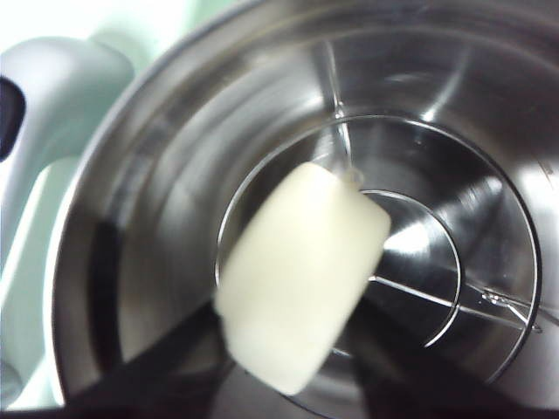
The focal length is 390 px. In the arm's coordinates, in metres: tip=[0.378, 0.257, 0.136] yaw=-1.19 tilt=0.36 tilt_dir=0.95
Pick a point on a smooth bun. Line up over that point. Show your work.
Smooth bun: pixel (301, 275)
Spot straight below the gripper: (289, 302)
Error right in the picture ≈ 0.007 m
Error up in the picture ≈ 0.014 m
Picture right, in the arm's axes = (cos(yaw), sin(yaw)) = (cos(-1.19), sin(-1.19)) = (0.372, -0.928)
Picture up, in the arm's axes = (-sin(yaw), cos(yaw)) = (0.928, 0.372)
Move = error right × picture right + error up × picture up = 0.007 × (0.372, -0.928) + 0.014 × (0.928, 0.372) = (0.016, -0.001) m
Goal = tip + move = (0.378, 0.257) + (0.016, -0.001) = (0.394, 0.256) m
Distance to move = √(0.016² + (-0.001)²) = 0.016 m
Already lined up (within 0.02 m)? 0.016 < 0.02, so yes
